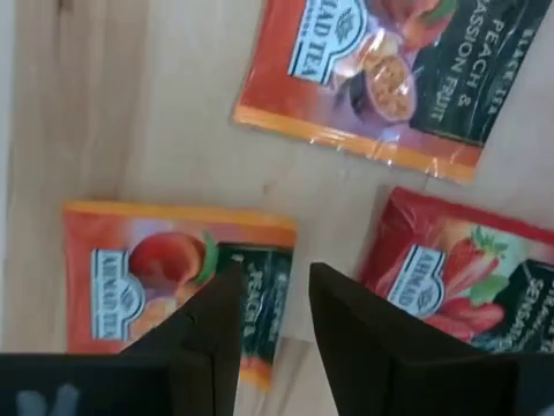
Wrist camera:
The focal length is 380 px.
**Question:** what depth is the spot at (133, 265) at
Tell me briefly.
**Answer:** I'd estimate 12.0 cm.

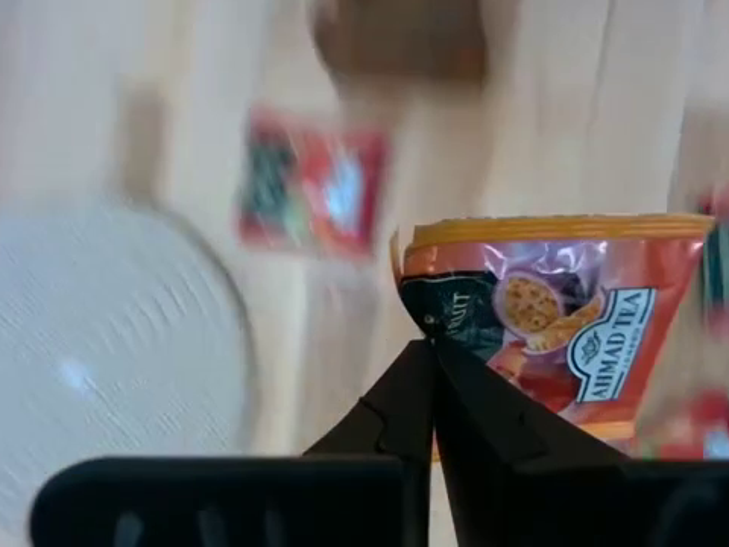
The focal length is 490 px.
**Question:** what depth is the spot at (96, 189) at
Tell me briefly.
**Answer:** I'd estimate 28.3 cm.

